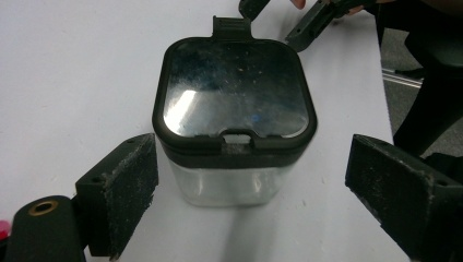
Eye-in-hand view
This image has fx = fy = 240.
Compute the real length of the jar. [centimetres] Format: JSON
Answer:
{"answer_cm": 11.4}
